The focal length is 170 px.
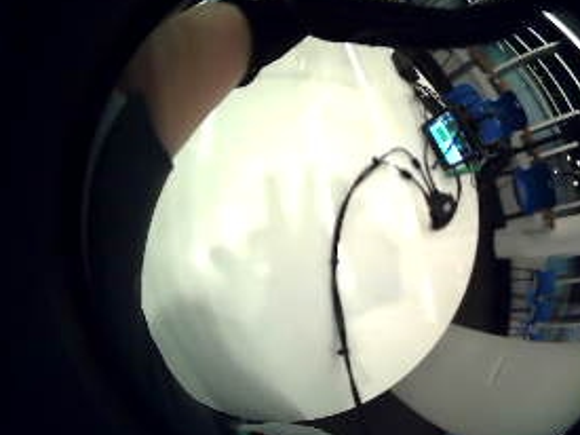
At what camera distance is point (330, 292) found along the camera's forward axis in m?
0.20

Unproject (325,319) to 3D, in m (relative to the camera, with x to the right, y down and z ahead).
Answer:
(0.035, 0.129, 0.192)

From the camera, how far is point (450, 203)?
0.678ft

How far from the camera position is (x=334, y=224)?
0.22 meters

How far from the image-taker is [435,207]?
21.9cm

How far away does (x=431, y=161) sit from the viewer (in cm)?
26.1

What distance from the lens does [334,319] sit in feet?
0.62

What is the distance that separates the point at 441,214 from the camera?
0.692 ft

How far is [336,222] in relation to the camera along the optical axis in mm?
216

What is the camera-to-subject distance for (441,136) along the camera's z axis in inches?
9.23
